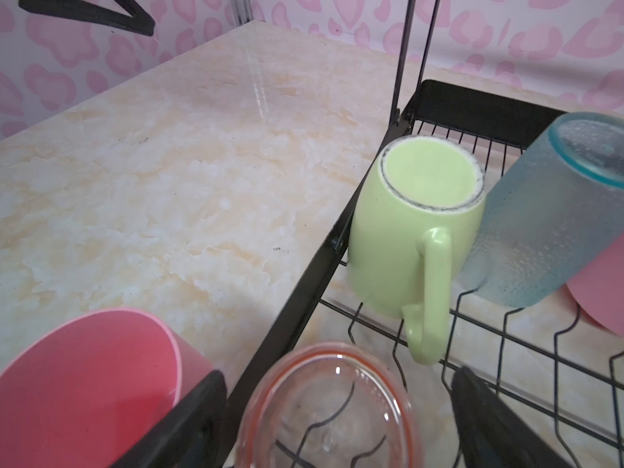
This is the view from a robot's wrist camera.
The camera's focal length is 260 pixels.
Q: For a person standing where the camera is and facing the same way, which hand, left or right, is nearer to the frosted teal tumbler at (594, 169)?
A: Right
Q: In a mirrored, selfie-style preview of this shot, which way from the frosted teal tumbler at (594, 169) is the pale-green mug at (420, 203): left or right?
A: Right
Q: With the picture turned half a revolution, where would the pink tumbler at (85, 392) lie relative to the gripper, right or left?
A: Right
Q: Would shifting the gripper slightly rightward, as seen by the camera, bring it nearer to the pink tumbler at (85, 392)?
A: No
